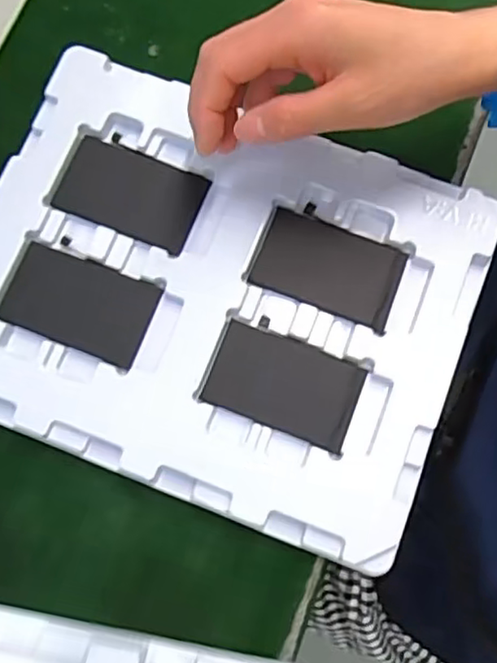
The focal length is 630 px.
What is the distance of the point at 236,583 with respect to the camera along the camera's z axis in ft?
1.11

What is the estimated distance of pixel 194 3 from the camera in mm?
396

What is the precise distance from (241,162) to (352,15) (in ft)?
0.36

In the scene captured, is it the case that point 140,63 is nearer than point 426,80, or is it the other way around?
point 426,80

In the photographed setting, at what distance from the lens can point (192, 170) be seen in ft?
1.20

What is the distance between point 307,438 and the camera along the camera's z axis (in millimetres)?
339

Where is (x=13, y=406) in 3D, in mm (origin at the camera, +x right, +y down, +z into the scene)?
(-125, 39, 339)

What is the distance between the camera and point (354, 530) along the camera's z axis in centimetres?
32.2

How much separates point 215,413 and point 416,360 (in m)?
0.11

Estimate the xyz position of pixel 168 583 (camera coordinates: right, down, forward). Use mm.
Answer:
(-42, 132, 337)

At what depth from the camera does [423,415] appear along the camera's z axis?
13.24 inches

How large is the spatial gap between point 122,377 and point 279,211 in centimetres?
12.9

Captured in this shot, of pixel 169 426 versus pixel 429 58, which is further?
pixel 169 426

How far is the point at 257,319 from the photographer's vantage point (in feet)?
1.15

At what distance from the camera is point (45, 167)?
0.36 m

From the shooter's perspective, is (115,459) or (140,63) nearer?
(115,459)

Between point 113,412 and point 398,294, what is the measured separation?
0.17 meters

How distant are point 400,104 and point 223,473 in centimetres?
20.2

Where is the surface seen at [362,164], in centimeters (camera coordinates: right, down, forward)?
(6.6, -9.7, 36.1)

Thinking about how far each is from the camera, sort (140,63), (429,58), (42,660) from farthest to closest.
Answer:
(140,63)
(429,58)
(42,660)

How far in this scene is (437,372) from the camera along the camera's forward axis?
1.112ft

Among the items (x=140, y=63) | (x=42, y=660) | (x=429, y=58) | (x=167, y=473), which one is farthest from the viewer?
(x=140, y=63)

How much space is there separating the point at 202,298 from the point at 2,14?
0.746ft
